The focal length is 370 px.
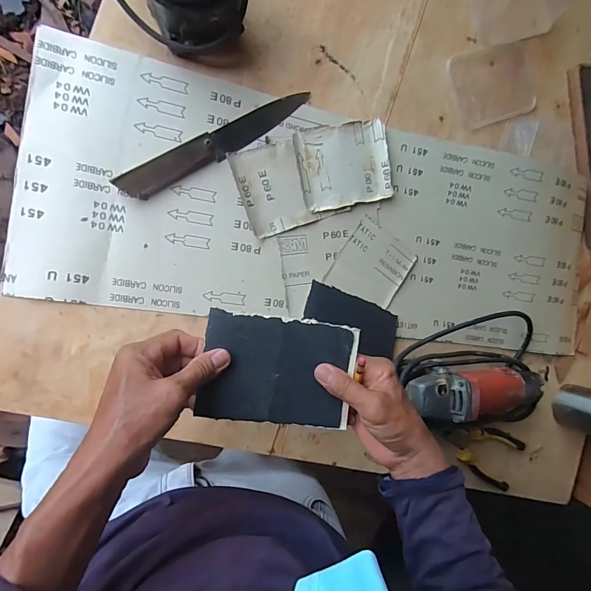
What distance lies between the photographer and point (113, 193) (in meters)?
0.443

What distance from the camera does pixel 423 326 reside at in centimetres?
59.5

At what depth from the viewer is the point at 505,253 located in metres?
0.614

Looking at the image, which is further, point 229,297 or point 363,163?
point 363,163

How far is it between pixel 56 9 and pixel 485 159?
1113mm

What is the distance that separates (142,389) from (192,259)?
215 millimetres

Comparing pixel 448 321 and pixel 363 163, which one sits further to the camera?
pixel 448 321

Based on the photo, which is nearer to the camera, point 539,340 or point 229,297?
point 229,297

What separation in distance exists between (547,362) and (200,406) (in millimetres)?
636

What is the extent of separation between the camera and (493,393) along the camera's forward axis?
1.780 feet

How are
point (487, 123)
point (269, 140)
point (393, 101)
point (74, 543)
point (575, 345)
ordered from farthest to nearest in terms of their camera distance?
point (575, 345)
point (487, 123)
point (393, 101)
point (269, 140)
point (74, 543)

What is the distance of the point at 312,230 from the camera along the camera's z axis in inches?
20.80

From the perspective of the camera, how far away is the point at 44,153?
41.7 cm

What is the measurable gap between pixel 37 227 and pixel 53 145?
0.308 ft

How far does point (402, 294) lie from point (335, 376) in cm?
25.6

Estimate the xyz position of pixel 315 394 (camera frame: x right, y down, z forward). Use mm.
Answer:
(20, 101, 382)

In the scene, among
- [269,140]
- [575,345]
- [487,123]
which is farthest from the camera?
[575,345]

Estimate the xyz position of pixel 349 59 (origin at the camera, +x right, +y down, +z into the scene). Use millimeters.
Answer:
(78, -343, 542)

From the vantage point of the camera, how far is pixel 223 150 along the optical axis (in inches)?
18.77

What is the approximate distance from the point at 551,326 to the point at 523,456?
236 mm

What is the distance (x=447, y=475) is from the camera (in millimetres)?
356

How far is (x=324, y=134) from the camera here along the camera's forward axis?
0.520 m

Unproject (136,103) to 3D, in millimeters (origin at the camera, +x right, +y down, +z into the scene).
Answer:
(-190, -230, 449)
